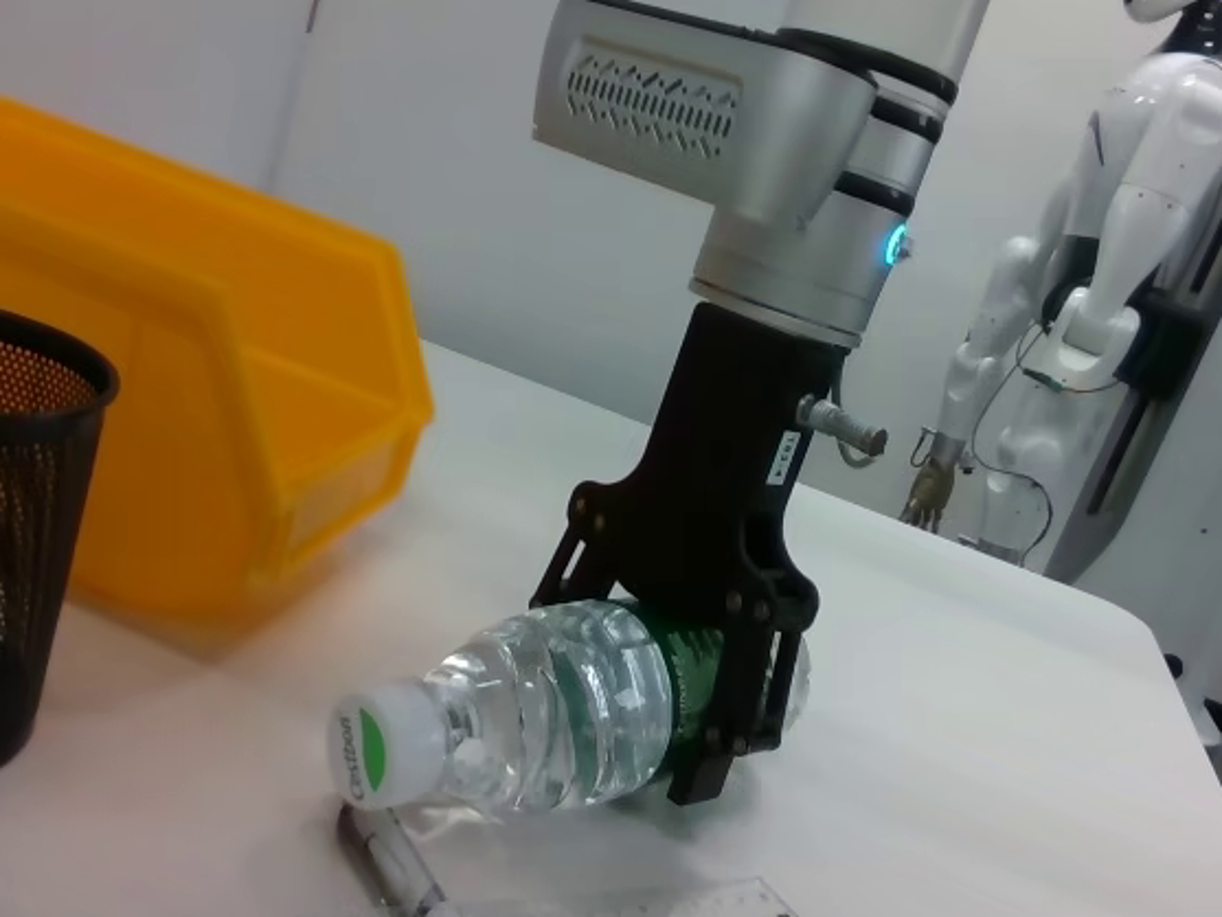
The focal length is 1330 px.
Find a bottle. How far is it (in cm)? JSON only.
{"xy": [556, 705], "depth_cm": 36.7}
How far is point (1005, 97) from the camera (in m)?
2.675
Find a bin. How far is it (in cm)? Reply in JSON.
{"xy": [183, 428], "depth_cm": 41.8}
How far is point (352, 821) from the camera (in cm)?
37.2
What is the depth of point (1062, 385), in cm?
186.7
